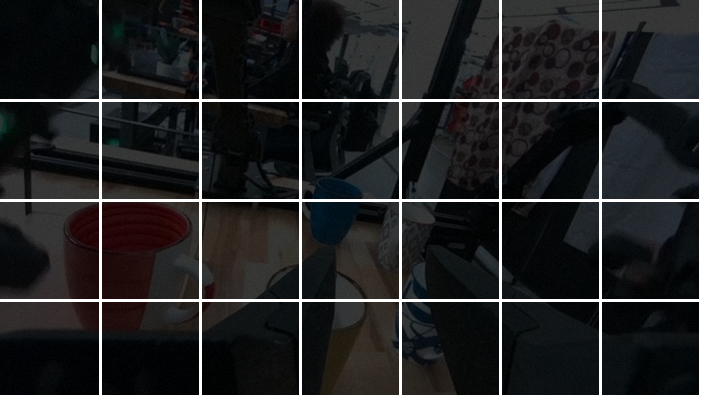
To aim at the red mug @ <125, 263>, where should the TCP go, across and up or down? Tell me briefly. About 0.173 m left and 0.072 m down.
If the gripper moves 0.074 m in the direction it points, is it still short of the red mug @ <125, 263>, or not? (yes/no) Yes.
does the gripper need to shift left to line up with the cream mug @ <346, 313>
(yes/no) Yes.
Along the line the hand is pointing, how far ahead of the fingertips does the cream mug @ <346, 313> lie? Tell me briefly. Approximately 0.162 m.
